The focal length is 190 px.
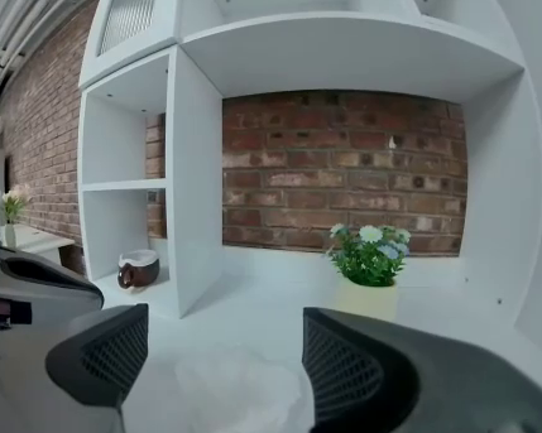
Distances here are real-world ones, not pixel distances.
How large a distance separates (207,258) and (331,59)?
1.641ft

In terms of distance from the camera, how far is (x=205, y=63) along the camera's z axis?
31.0 centimetres

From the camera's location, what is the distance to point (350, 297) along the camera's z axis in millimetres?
348

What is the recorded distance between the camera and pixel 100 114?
319mm

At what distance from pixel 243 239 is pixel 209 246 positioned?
7.48 inches

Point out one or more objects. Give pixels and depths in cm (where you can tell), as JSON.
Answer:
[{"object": "pack", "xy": [229, 394]}, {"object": "pot", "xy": [369, 297], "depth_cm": 33.0}]

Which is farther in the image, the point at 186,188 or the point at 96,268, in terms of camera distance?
the point at 96,268

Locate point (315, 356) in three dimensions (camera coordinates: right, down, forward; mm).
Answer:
(22, 61, 75)

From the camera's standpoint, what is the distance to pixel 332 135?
53.7 centimetres

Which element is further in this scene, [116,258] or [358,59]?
[116,258]

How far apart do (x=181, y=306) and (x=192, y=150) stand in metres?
0.294

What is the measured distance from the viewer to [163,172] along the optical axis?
0.595 m

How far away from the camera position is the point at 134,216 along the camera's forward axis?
47.8 cm

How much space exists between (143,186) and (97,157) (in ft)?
0.748

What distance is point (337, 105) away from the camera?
52.2 cm

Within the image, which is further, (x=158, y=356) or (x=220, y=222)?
(x=220, y=222)

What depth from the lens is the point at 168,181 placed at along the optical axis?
270 millimetres

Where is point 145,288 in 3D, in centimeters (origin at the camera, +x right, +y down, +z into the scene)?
(-27.8, 17.0, 36.0)
